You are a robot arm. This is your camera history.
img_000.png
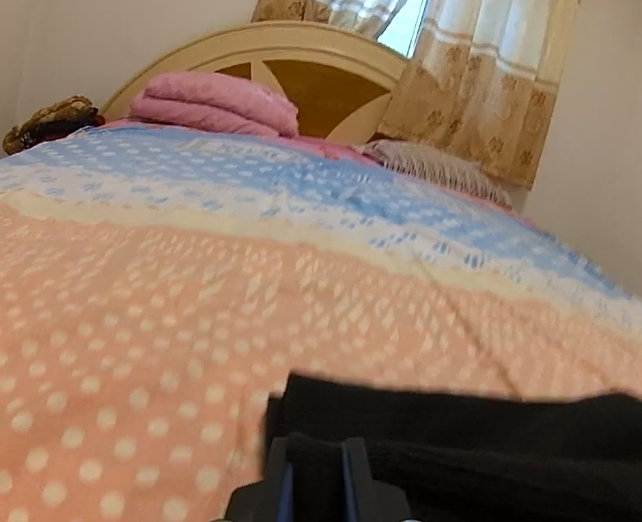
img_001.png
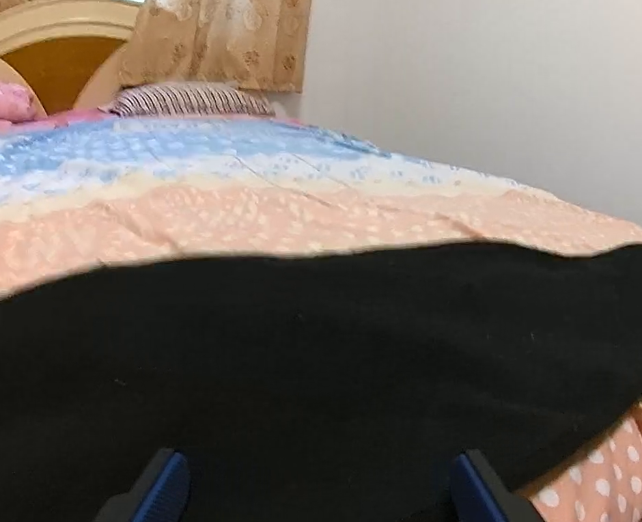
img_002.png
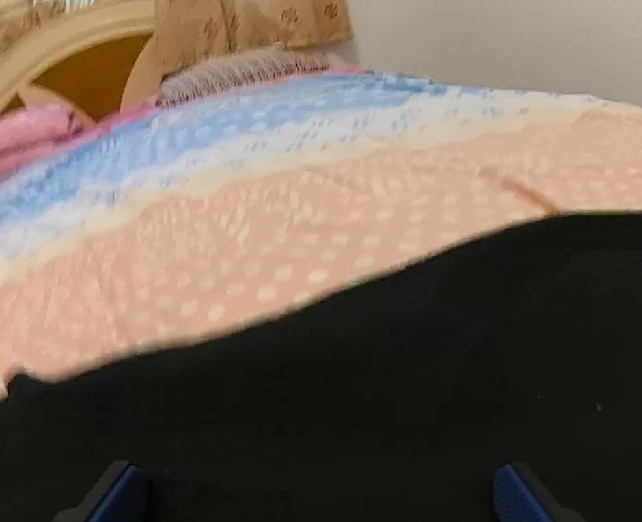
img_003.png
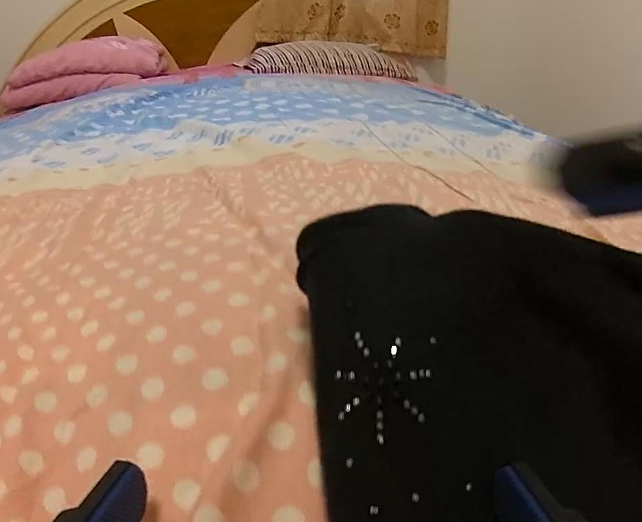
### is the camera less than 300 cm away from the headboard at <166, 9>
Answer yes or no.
Yes.

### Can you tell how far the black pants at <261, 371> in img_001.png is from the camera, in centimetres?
~14.4 cm.

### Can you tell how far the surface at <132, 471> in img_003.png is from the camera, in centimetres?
~9.4 cm.

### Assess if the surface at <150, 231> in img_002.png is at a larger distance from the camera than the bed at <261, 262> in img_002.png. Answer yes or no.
Yes.

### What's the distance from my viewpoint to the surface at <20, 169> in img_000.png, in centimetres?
~51.2 cm.

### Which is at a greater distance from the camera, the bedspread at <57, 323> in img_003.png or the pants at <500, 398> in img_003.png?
The bedspread.

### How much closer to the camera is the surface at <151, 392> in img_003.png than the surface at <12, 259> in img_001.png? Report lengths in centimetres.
10.1 cm.

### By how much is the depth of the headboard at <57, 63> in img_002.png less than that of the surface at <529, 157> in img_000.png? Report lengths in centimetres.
58.6 cm.

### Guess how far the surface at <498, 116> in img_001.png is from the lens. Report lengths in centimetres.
~154.2 cm.

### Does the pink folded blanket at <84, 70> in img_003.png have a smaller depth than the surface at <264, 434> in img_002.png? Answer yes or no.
No.

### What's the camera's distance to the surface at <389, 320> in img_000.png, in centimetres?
~31.8 cm.

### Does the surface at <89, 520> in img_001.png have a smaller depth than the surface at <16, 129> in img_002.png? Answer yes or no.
Yes.

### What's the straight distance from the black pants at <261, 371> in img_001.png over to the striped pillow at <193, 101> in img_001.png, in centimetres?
~155.2 cm.

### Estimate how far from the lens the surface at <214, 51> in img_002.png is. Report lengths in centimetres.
~154.5 cm.

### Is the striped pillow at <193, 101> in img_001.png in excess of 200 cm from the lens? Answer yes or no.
No.

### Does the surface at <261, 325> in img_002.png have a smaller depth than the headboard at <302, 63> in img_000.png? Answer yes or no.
Yes.

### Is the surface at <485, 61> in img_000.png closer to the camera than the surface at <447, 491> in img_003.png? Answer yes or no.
No.

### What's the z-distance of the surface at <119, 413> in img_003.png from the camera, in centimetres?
~13.8 cm.

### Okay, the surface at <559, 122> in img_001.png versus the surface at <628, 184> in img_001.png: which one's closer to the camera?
The surface at <628, 184> in img_001.png.

